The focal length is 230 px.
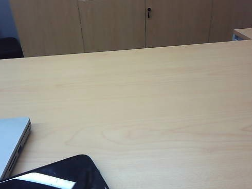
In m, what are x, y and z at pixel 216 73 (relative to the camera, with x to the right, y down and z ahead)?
(0.202, -0.047, 0.536)

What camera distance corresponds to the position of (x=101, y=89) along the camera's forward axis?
19.75 inches

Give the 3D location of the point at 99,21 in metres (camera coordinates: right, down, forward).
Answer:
(-0.207, -0.573, 1.808)

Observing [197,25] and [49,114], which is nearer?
[49,114]

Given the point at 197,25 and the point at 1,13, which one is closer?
the point at 197,25

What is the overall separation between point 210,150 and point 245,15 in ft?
6.132

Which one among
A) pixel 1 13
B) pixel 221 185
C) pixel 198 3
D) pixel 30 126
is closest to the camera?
pixel 221 185

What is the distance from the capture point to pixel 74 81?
1.772 ft

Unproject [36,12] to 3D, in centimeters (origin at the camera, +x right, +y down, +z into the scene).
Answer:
(-68.3, -62.5, 174.3)

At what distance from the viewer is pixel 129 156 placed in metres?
0.322

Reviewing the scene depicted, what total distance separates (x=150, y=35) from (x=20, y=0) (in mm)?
1022

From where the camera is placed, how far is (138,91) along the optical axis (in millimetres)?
481

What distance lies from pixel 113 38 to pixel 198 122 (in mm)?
1594

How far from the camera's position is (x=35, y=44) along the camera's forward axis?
1.865 meters

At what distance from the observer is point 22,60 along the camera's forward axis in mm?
687

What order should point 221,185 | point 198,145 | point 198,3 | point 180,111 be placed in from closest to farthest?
1. point 221,185
2. point 198,145
3. point 180,111
4. point 198,3

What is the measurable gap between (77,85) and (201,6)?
159.3 centimetres

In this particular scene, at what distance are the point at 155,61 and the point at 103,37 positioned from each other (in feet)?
4.373

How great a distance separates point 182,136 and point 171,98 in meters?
0.113

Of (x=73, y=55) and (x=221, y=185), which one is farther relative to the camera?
(x=73, y=55)

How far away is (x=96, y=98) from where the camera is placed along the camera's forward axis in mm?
465

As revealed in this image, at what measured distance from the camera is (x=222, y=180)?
0.930ft

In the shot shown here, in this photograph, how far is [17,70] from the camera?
61.8 centimetres
